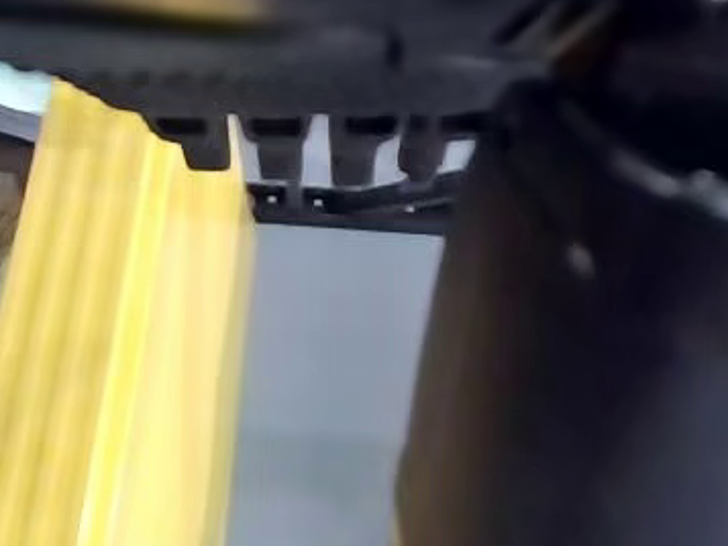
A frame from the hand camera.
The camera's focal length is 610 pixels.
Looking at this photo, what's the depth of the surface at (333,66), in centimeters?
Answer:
6.1
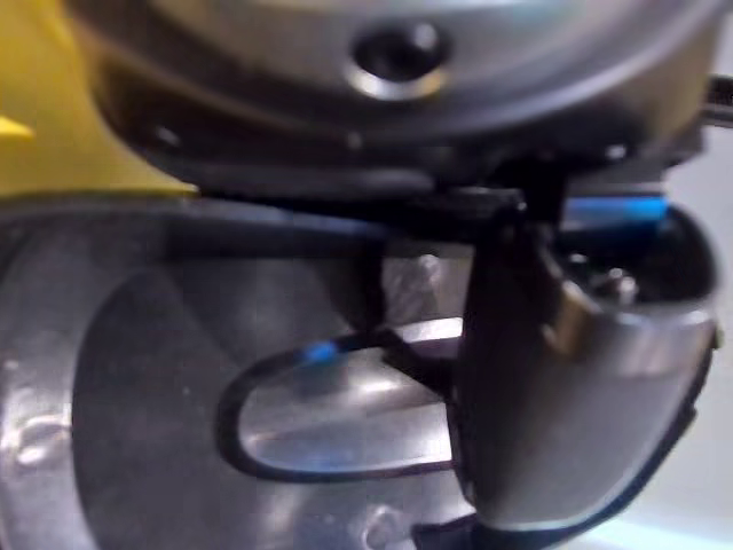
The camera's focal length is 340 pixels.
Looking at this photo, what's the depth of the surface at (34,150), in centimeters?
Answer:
6.2
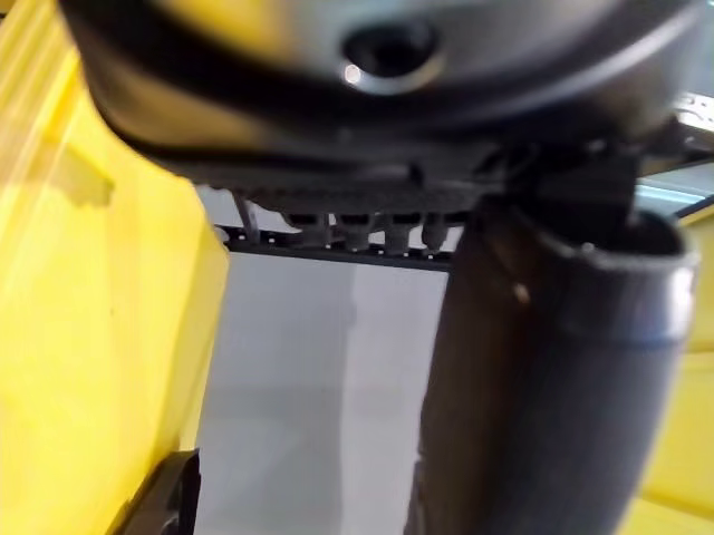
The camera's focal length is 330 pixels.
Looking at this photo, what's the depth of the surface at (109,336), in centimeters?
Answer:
27.4
